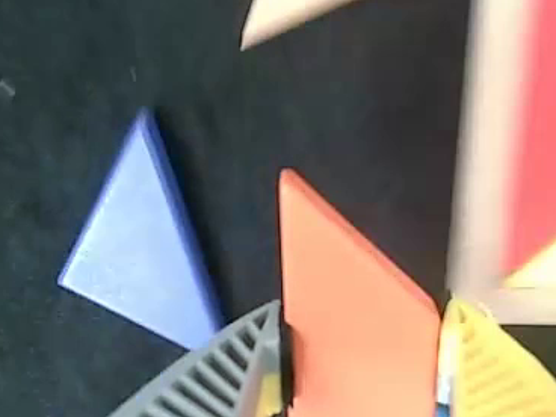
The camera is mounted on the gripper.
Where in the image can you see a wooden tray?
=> (x=475, y=136)
